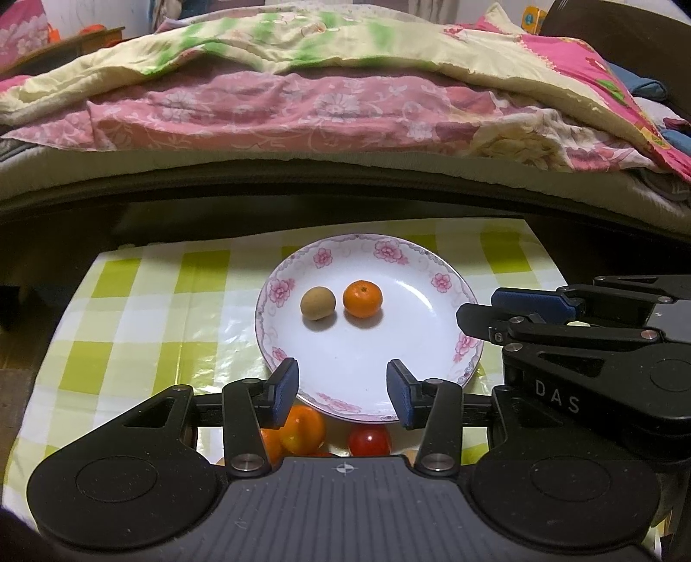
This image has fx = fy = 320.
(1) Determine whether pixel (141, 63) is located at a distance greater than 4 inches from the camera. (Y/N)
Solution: Y
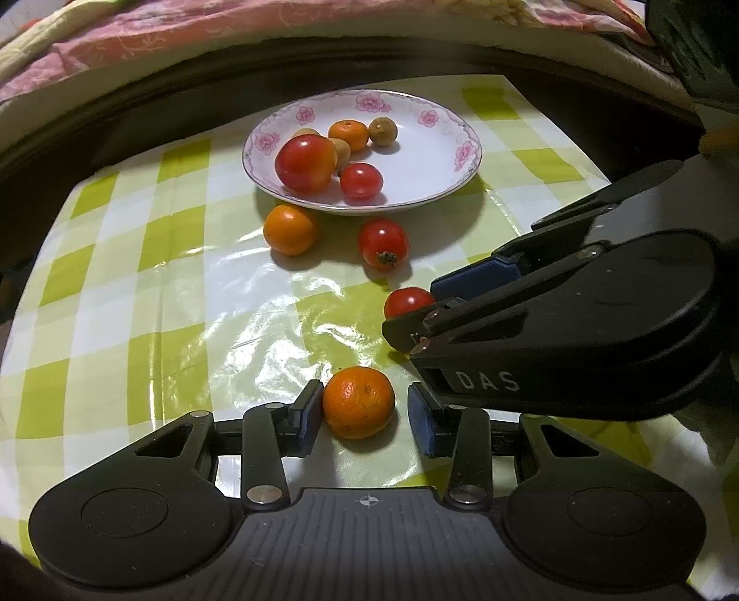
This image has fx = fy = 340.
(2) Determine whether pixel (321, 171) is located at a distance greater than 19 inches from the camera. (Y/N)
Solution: N
